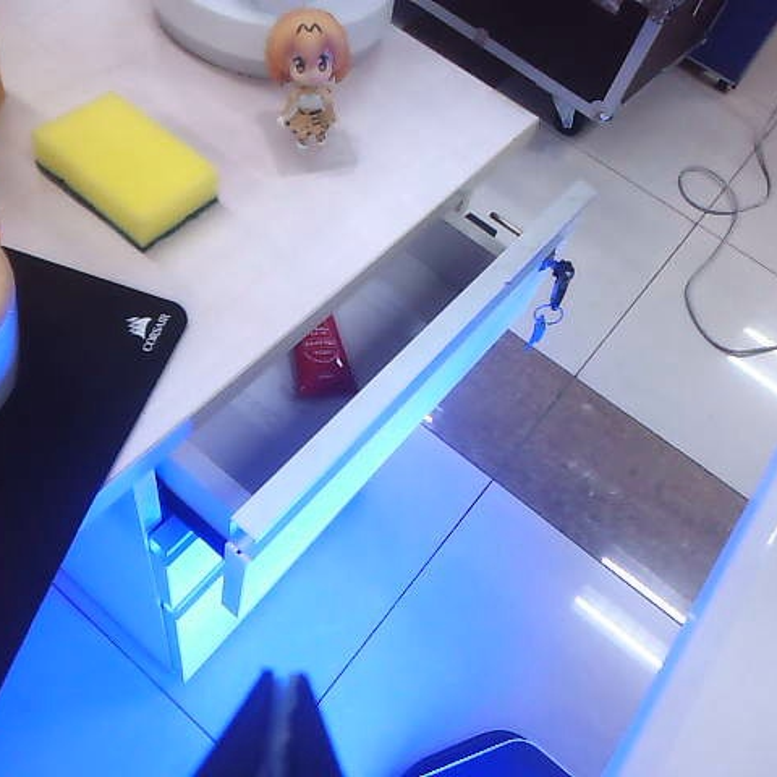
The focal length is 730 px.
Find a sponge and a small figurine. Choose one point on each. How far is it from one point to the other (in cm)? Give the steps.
Sponge: at (106, 149), depth ≈ 47.0 cm
Small figurine: at (306, 44), depth ≈ 47.0 cm
Offset in the image plane ≈ 14.4 cm
Depth offset = 47.0 − 47.0 = 0.0 cm
Distance = √(offset in the image plane² + depth offset²) = √(14.4² + 0.0²) = 14.4 cm
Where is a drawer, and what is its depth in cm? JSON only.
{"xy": [436, 290], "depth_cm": 61.6}
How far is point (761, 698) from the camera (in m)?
0.412
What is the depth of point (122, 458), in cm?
39.8
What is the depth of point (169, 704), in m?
1.022
